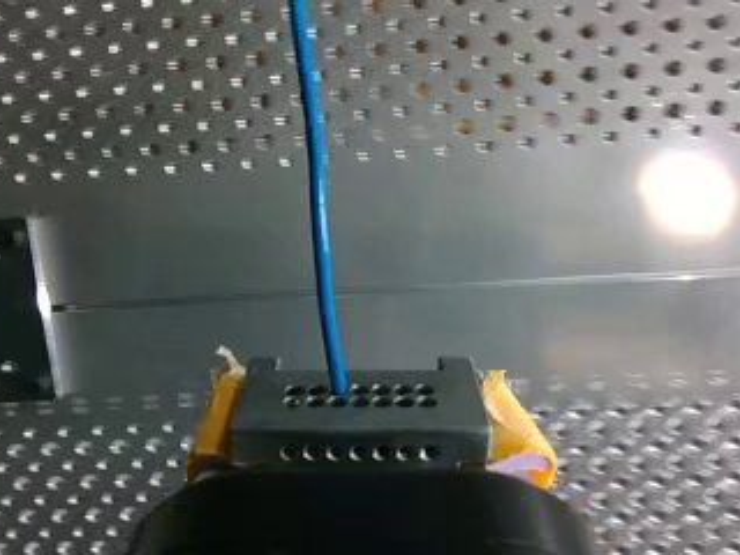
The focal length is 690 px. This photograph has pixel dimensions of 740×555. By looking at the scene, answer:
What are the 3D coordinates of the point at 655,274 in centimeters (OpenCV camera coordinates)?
(14.4, -0.2, 35.7)

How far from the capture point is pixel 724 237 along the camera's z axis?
353 millimetres

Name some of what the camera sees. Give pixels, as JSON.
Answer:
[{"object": "blue cable", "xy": [317, 209]}]

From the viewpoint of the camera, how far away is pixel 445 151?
35.4cm

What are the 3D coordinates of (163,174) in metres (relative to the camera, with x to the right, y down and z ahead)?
(-0.107, -0.053, 0.358)

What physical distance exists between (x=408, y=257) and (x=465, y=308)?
40 mm

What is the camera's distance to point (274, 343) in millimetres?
370

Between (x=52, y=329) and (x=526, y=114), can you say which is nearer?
(x=526, y=114)

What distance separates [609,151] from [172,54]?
8.73 inches

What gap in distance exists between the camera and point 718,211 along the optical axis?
1.154 ft

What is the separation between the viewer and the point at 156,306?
1.212 feet

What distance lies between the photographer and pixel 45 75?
13.88 inches

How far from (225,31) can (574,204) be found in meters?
0.19

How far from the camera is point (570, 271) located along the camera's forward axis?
14.12 inches

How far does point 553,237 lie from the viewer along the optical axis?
0.36m

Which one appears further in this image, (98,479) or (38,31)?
(98,479)

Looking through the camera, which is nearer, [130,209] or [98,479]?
[130,209]

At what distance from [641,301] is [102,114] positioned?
0.955 feet
